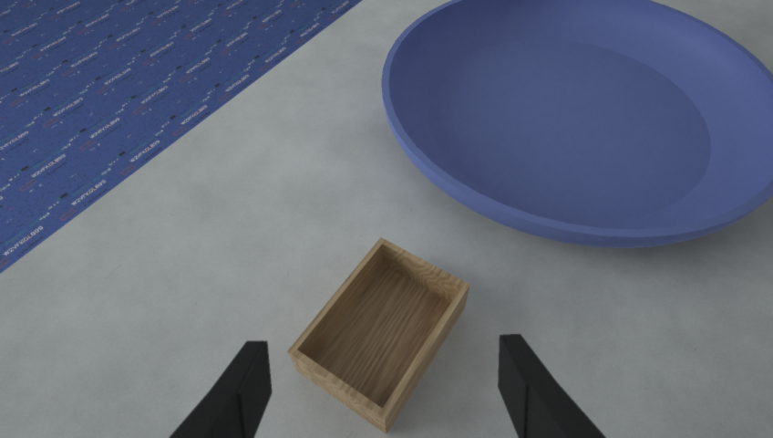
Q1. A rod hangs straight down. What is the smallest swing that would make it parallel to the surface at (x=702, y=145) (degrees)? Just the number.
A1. 90

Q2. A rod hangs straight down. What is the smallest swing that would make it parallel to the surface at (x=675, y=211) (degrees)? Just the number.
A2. 67

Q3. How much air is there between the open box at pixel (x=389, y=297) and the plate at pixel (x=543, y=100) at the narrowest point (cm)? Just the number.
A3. 4.0

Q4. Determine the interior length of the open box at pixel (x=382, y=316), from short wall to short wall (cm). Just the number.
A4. 6.4

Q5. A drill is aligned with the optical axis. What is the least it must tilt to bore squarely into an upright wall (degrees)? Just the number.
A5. 52

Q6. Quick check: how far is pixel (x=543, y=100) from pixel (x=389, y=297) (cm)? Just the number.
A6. 18.3

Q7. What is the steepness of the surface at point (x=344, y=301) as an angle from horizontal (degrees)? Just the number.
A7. 90

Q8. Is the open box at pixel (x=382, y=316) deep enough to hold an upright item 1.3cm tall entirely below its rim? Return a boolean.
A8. True

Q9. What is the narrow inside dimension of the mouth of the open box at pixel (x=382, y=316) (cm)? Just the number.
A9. 4.4

